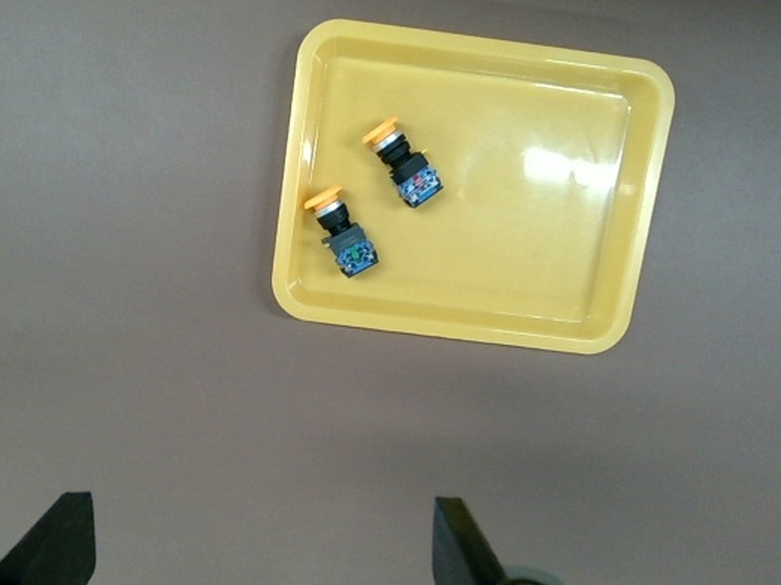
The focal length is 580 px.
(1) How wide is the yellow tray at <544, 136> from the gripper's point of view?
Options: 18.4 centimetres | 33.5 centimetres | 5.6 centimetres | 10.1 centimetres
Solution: 33.5 centimetres
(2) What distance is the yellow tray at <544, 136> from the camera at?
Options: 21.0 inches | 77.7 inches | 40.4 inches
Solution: 21.0 inches
